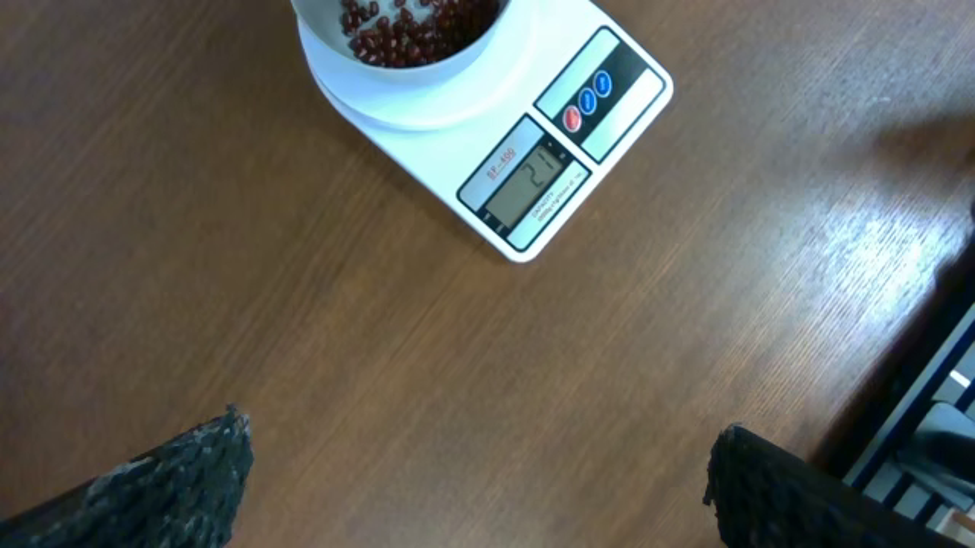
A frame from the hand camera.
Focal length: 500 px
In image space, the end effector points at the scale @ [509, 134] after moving up.
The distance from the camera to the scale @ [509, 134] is thirty centimetres.
